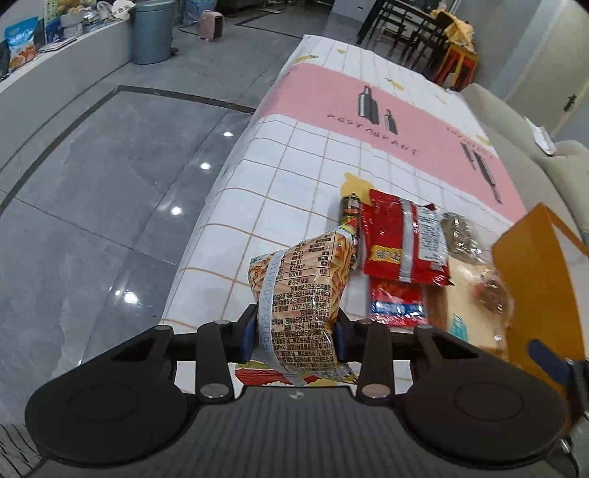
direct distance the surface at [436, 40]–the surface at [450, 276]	348cm.
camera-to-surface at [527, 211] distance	47cm.
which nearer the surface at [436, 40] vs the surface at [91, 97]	The surface at [91, 97].
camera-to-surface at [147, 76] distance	104cm.
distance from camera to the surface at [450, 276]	23cm.
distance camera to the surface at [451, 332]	21cm.
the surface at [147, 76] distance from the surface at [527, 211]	161cm.
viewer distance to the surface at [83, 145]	72cm.
